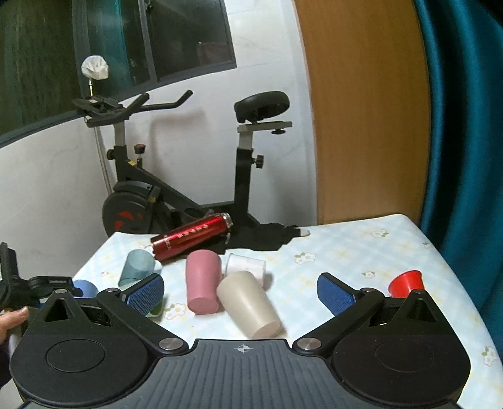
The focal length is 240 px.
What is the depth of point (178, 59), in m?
1.033
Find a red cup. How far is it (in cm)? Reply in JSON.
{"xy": [406, 283], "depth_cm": 29.0}
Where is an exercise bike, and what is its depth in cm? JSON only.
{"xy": [242, 181], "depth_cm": 91.8}
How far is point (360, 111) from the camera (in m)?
0.447
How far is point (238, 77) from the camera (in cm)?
97.3
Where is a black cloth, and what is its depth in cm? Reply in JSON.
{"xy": [267, 239], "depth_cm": 54.4}
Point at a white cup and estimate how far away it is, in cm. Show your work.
Pixel: (247, 266)
Edges: (226, 265), (264, 274)
Apparent size = √((264 - 226)² + (274 - 265)²) = 39 px
True size ≈ 6.8 cm
Distance from the camera = focal length × true size / apparent size = 240 × 6.8 / 39 = 41.8 cm
